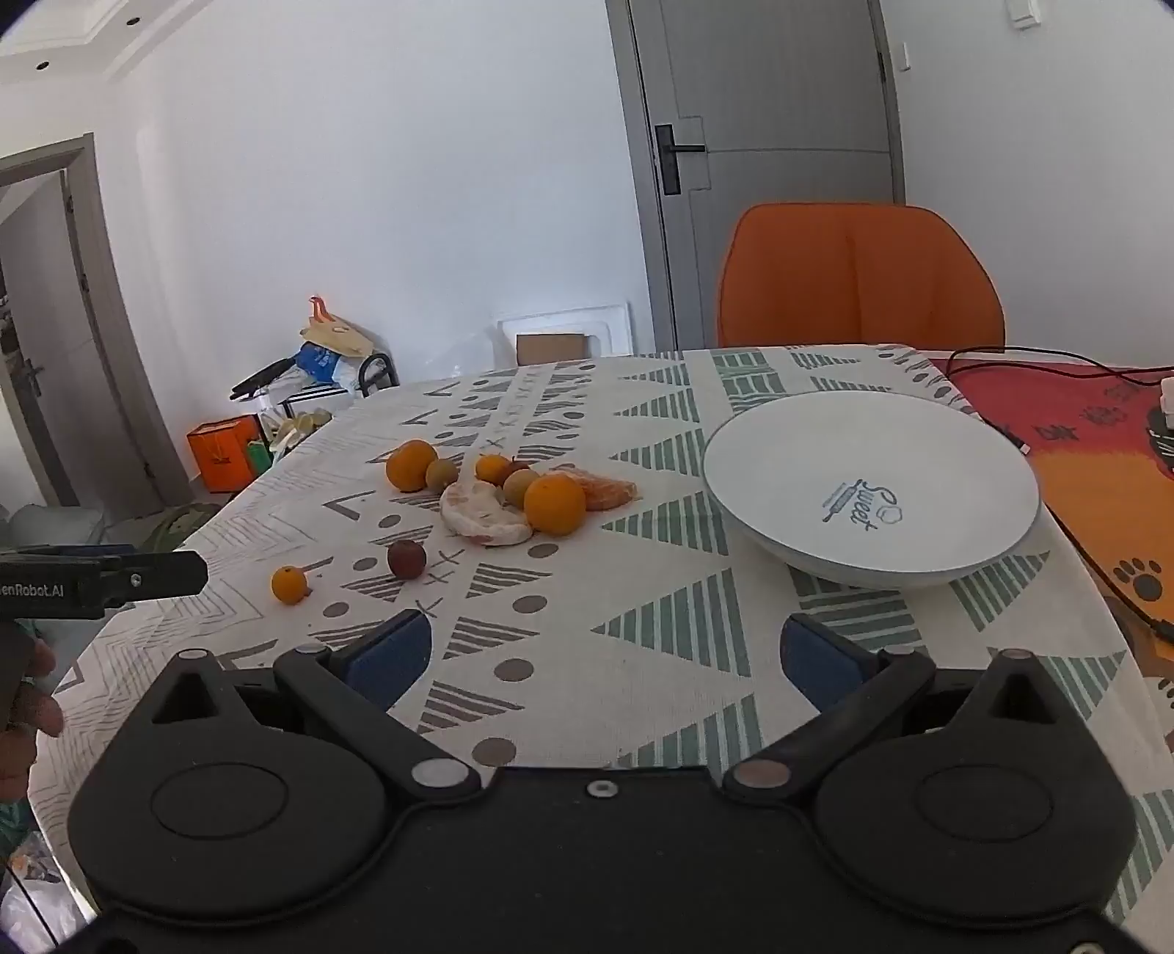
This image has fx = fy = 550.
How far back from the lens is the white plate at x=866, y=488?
I'd estimate 32.1cm.
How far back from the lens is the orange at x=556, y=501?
I'd estimate 32.8cm.
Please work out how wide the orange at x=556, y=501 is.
It's about 3.8cm across.
